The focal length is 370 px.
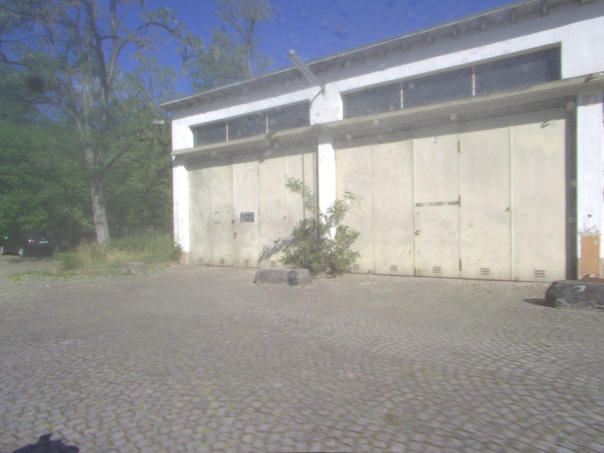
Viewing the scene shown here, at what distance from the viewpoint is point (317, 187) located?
34.9ft

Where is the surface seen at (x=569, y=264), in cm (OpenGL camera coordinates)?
(548, -75, -739)

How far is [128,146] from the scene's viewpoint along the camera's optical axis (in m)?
17.3

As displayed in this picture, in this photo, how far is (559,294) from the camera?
551 centimetres

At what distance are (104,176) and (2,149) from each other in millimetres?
19431

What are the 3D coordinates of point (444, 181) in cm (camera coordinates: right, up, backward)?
(340, 104, -874)

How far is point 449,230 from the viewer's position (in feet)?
28.4

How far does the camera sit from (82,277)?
1199cm

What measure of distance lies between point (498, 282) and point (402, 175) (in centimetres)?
326

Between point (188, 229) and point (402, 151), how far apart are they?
26.6 ft

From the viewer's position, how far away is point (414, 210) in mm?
9127

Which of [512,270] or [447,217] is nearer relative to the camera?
[512,270]

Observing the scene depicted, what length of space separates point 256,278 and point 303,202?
3015 millimetres

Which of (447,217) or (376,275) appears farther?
(376,275)

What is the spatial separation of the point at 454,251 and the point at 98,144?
13.0m

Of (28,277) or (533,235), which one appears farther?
(28,277)

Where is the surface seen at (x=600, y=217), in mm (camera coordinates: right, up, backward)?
(5812, 171, -7001)

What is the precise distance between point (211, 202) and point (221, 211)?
53cm

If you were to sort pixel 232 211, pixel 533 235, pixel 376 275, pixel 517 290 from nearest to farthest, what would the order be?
1. pixel 517 290
2. pixel 533 235
3. pixel 376 275
4. pixel 232 211

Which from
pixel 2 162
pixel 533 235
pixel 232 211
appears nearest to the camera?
pixel 533 235

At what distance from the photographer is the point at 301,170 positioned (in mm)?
10973

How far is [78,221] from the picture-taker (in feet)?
138

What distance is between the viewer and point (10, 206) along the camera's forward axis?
29.2 meters
